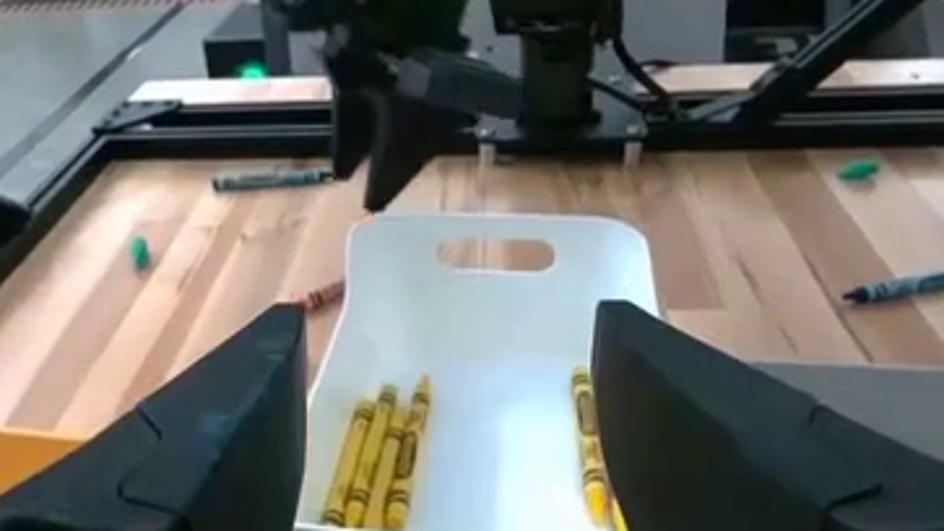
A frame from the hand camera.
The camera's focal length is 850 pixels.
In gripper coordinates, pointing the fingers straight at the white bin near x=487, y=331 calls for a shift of 1.7 inches right and 6.0 inches down.
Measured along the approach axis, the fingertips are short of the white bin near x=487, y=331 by 11.1 inches.
